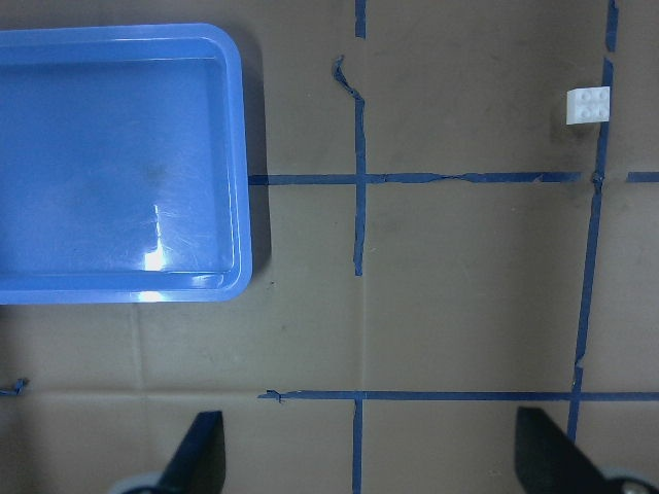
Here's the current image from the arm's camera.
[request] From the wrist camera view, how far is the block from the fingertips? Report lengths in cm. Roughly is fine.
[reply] 41
